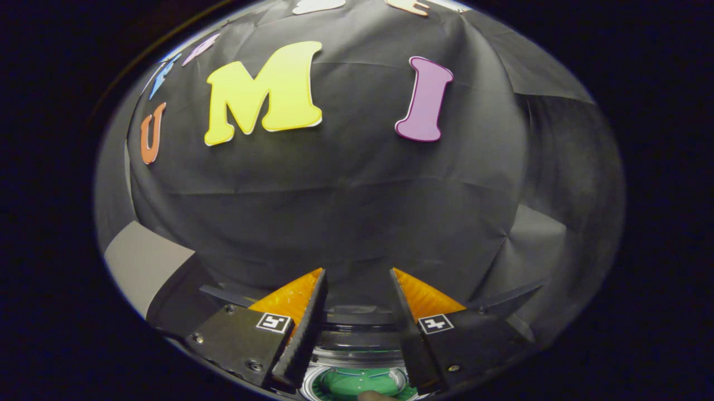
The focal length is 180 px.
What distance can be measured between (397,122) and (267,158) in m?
0.326

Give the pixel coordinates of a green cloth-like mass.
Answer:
[357,384]

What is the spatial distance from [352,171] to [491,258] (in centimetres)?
54.9

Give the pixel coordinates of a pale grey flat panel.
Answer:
(142, 262)

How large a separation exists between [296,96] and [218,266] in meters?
0.817

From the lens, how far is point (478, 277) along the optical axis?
0.489 metres

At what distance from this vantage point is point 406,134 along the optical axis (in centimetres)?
38.8

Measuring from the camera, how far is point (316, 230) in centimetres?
48.8

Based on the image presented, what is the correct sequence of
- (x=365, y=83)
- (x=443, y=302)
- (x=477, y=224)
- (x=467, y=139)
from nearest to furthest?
(x=443, y=302), (x=365, y=83), (x=467, y=139), (x=477, y=224)

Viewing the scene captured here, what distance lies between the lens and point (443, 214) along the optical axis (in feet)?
1.586

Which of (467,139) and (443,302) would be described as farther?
(467,139)

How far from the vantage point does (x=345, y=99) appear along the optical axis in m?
0.335

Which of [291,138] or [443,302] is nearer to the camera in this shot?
[443,302]

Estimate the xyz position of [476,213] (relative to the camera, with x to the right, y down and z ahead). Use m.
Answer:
(0.337, 0.037, 0.452)

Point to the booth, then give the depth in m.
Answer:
(345, 201), 0.455 m

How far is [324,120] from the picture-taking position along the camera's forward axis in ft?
1.165

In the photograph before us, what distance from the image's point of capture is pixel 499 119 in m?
0.323

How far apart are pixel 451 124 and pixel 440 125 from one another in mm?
33

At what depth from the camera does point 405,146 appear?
1.322 feet

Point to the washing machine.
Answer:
(357,348)

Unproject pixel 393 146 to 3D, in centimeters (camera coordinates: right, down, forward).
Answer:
(7.3, -15.2, 40.0)
